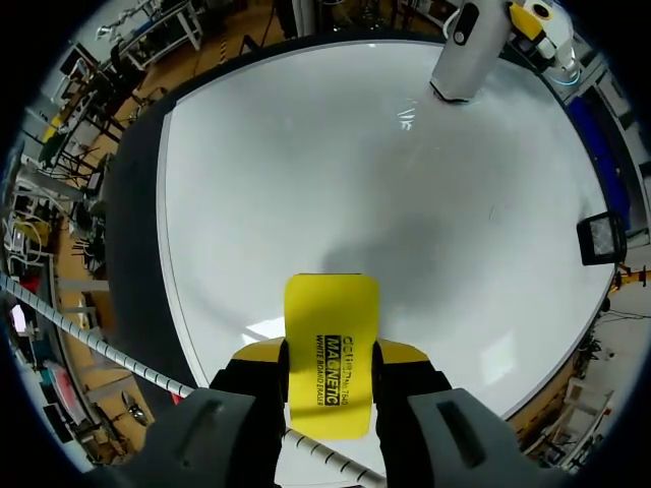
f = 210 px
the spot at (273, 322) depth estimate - 170 mm
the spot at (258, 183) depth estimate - 186 mm
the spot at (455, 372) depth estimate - 156 mm
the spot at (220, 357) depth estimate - 167 mm
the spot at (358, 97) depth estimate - 196 mm
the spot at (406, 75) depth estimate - 201 mm
